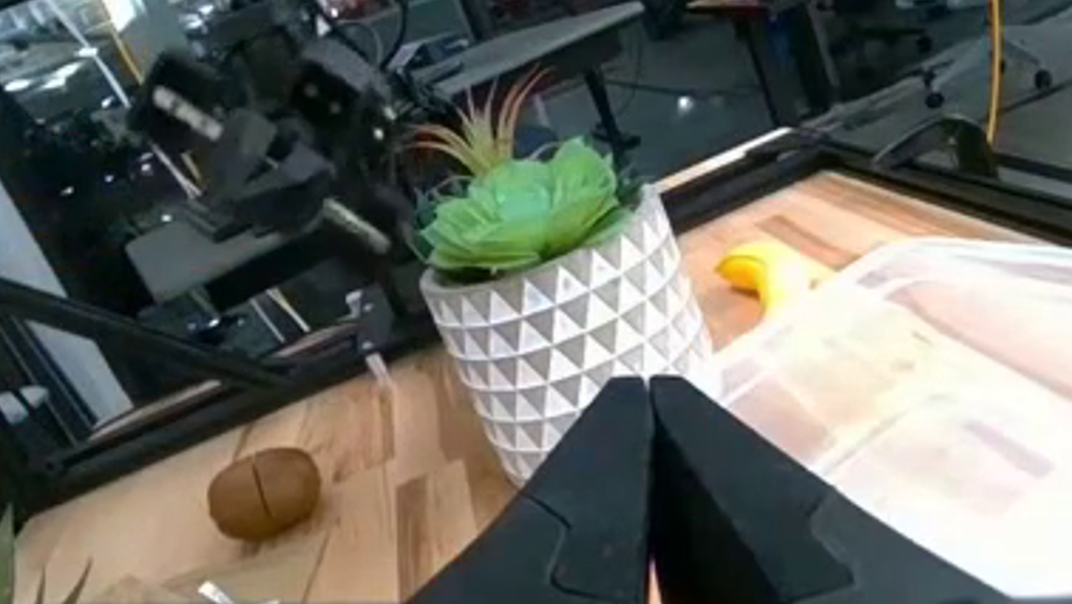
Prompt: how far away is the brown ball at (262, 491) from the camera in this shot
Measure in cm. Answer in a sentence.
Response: The brown ball at (262, 491) has a depth from the camera of 53.0 cm.

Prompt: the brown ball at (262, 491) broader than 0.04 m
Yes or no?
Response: Yes

